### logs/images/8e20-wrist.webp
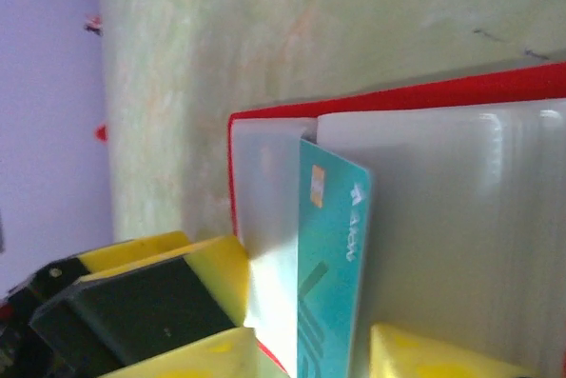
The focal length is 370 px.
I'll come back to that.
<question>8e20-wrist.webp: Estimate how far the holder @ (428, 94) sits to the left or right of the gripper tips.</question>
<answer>right 28 mm</answer>
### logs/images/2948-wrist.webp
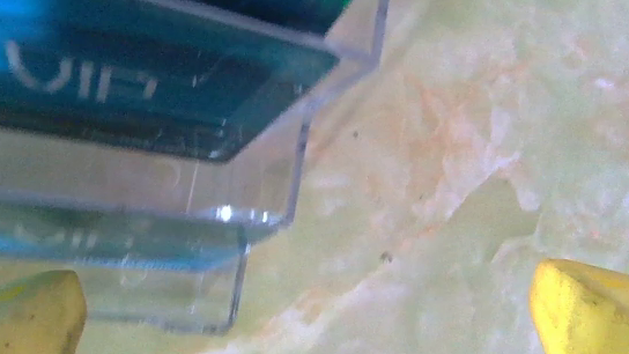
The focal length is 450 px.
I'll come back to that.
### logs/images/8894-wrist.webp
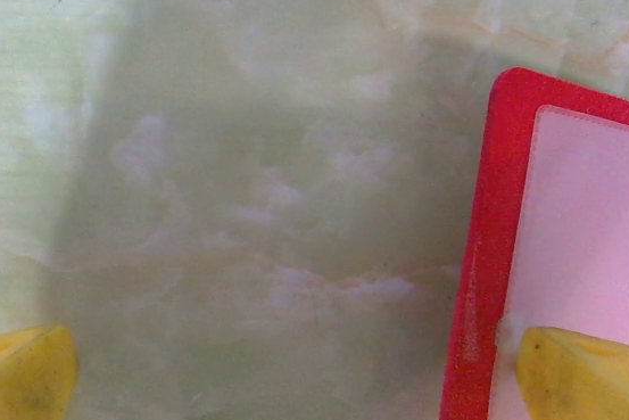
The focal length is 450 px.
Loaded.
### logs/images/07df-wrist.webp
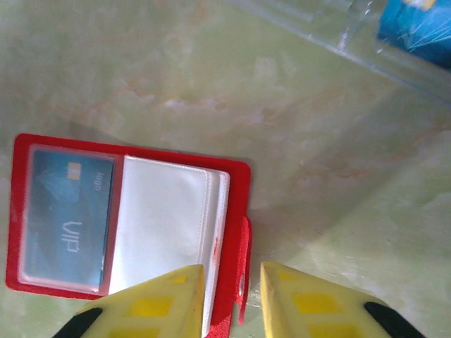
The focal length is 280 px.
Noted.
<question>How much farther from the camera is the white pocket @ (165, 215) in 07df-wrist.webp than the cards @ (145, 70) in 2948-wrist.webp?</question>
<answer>102 mm</answer>
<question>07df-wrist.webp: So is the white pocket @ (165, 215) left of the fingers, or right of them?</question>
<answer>left</answer>
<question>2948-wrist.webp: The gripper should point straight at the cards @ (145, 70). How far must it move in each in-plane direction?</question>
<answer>left 24 mm / up 50 mm</answer>
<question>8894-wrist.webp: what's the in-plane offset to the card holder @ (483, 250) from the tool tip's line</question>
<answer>right 45 mm / up 6 mm</answer>
